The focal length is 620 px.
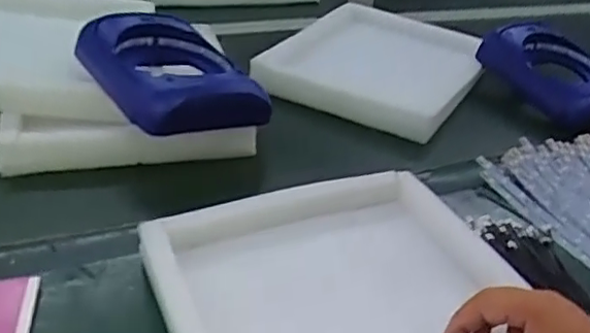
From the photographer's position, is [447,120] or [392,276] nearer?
[392,276]

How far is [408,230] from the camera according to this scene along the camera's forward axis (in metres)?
0.646

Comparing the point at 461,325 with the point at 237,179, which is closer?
the point at 461,325

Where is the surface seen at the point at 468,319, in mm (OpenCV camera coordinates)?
(134, 118, 476)

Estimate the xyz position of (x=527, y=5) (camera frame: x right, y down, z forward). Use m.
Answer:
(0.698, -0.483, 1.847)

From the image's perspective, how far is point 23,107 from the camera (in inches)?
29.47

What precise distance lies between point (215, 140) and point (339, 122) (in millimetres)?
218

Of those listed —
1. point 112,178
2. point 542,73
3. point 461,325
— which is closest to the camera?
point 461,325

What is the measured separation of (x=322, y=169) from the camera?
32.17 inches

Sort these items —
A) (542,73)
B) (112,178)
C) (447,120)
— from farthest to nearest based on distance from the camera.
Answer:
1. (542,73)
2. (447,120)
3. (112,178)

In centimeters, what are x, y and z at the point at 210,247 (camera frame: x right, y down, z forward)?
(-7.8, 7.6, 58.4)

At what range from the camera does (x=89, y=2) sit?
1023 mm

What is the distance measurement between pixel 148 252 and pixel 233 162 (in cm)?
23.9

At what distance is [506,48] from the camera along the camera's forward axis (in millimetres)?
1061

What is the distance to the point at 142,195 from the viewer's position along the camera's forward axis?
2.444 ft

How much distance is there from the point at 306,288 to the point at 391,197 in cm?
14.7

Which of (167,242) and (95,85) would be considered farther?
(95,85)

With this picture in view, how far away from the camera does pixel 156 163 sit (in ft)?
2.481

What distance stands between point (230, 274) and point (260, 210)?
7.0 centimetres

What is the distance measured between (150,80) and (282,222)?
23.8 cm

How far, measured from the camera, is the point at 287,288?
0.596 meters

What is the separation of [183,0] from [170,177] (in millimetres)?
716

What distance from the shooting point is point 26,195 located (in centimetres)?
70.8
